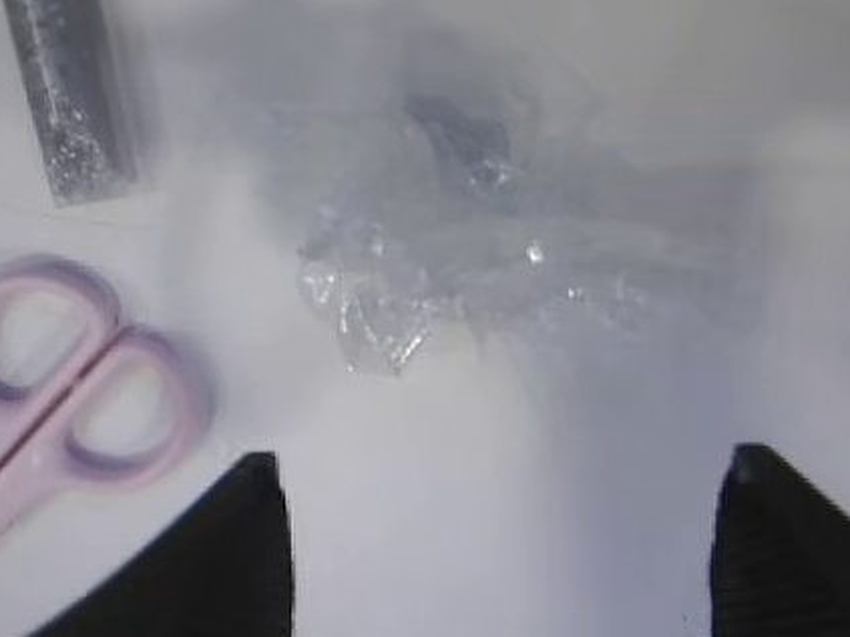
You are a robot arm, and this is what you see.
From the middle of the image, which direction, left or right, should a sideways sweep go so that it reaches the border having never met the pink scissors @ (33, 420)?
right

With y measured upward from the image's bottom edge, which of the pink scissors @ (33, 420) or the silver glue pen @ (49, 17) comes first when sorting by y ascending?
the pink scissors

